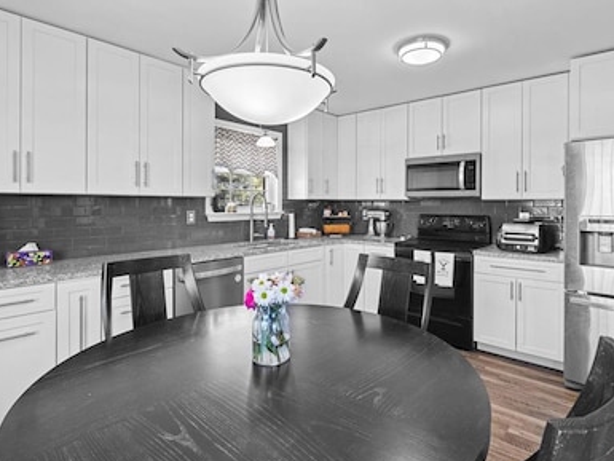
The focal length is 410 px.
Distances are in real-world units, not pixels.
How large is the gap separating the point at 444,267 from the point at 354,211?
170cm

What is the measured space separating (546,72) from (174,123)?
310 cm

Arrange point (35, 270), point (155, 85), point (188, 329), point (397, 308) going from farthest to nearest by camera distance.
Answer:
point (155, 85), point (35, 270), point (397, 308), point (188, 329)

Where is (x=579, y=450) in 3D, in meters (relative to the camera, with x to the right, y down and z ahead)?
(0.35, 0.28, 0.55)

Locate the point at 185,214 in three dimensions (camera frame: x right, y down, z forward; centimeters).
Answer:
(-109, -16, 376)

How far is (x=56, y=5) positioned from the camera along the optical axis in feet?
7.51

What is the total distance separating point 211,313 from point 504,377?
95.9 inches

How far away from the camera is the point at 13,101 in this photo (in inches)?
95.2

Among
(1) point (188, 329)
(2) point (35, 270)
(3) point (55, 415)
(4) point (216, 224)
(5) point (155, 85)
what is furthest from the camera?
(4) point (216, 224)

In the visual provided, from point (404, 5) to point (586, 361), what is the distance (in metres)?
2.69

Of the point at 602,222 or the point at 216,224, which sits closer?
the point at 602,222

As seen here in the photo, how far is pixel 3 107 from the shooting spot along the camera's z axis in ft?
7.83

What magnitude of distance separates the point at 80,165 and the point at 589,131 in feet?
11.8

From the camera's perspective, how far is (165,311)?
2131 millimetres

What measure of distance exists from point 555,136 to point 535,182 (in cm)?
42

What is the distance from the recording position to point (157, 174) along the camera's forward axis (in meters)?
3.18

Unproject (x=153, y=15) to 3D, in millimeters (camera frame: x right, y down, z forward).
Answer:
(-907, -1288, 2372)

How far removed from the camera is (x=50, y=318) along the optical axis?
239cm

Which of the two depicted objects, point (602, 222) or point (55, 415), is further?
point (602, 222)

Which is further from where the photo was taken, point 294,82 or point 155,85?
point 155,85

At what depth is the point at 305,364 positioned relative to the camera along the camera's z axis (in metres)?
1.42

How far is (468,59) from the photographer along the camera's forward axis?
9.88 feet

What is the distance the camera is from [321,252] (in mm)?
4314
